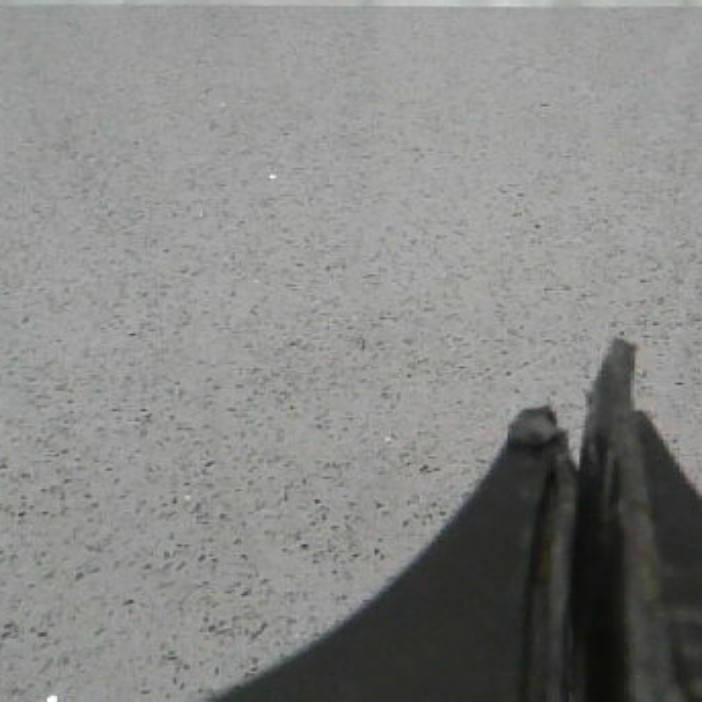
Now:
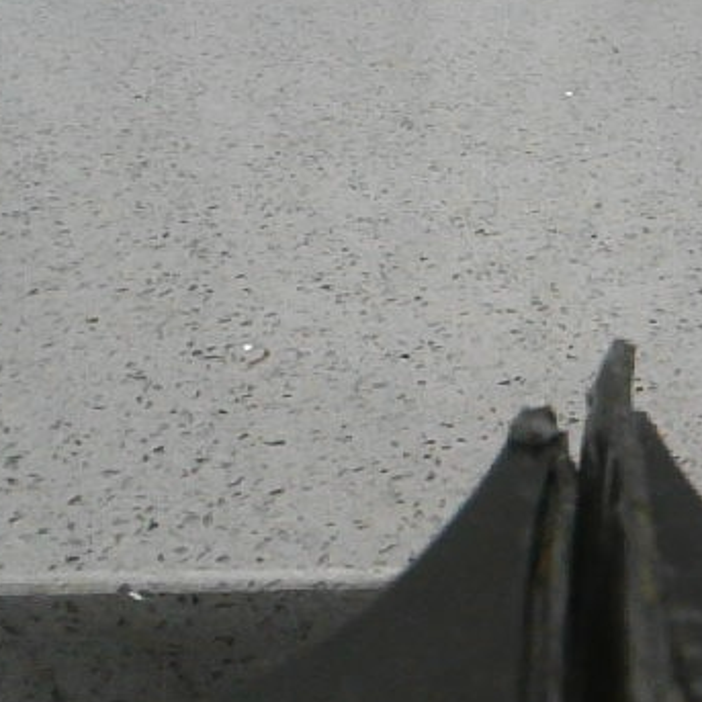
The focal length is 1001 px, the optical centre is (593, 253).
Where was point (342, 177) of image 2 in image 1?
[310, 415]
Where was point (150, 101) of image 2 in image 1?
[143, 337]
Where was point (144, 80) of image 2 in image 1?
[135, 311]
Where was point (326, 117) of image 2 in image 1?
[292, 341]
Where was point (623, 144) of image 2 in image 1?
[540, 348]
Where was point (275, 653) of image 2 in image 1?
out of view
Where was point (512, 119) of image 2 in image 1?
[448, 327]
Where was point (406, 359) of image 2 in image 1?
hidden
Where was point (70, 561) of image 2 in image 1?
out of view
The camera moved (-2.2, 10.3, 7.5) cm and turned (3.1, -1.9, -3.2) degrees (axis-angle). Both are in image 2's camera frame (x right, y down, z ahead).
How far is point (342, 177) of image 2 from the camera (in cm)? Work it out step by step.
Match in image 1: (310, 415)
Lens distortion: small
Without the rotation = (310, 415) rotated by (-3.1, 1.9, 3.2) degrees = (333, 454)
Shift in y = 454 - 177 = 277 px
Pixels from centre = 454 - 253 = 201 px
Depth = (focal length * move down - pixels from centre * move ahead) / shift = (1001 * 10.3 - 201 * 7.5) / 277 = (10310.3 - 1507.5) / 277 = 8802.8 / 277 = 31.8 cm
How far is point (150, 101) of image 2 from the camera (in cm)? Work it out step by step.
Match in image 1: (143, 337)
Lens distortion: small
Without the rotation = (143, 337) rotated by (-3.1, 1.9, 3.2) degrees = (175, 366)
Shift in y = 366 - 101 = 265 px
Pixels from centre = 366 - 253 = 113 px
Depth = (focal length * move down - pixels from centre * move ahead) / shift = (1001 * 10.3 - 113 * 7.5) / 265 = (10310.3 - 847.5) / 265 = 9462.8 / 265 = 35.7 cm
